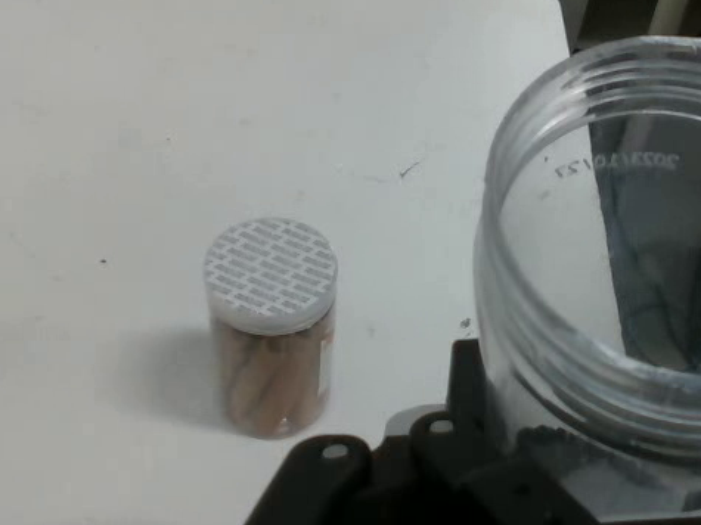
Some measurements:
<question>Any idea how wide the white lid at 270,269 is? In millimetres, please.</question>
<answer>Around 61 millimetres, I'd say.</answer>
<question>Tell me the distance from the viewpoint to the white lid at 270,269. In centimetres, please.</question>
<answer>Close to 43.5 centimetres.</answer>
